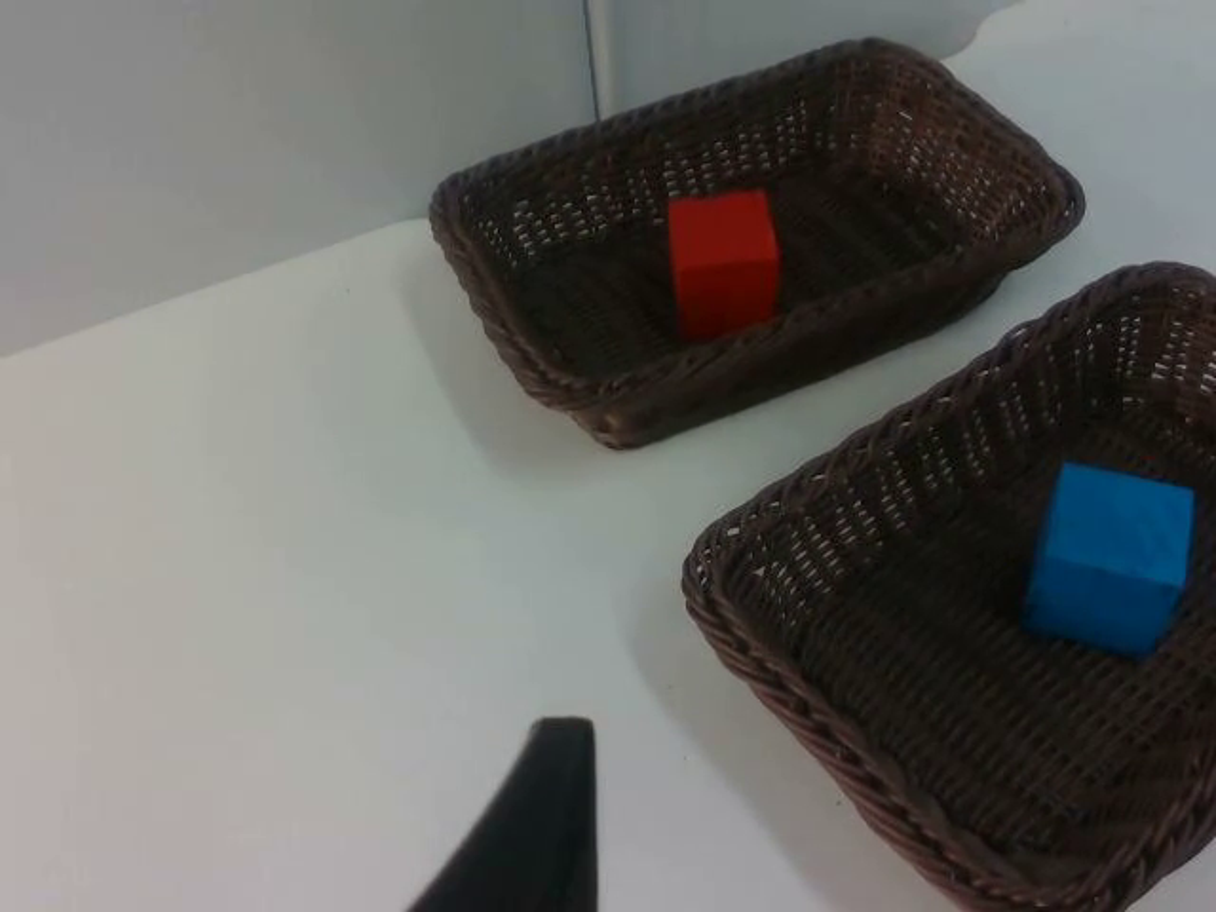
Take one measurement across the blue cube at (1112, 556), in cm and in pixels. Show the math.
True size ~ 6.9 cm
Edges: (1092, 646), (1131, 476)
Size in the image = sqrt((1131 - 1092)**2 + (646 - 476)**2) = 174 px
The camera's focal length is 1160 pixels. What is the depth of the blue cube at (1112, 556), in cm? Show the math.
Depth = focal length * true size / size in the image = 1160 * 6.9 / 174 = 46.0 cm
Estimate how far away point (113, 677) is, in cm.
51.6
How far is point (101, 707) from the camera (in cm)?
50.7
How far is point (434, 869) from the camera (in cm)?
45.0
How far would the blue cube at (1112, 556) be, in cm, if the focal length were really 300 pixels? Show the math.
Depth = focal length * true size / size in the image = 300 * 6.9 / 174 = 11.9 cm
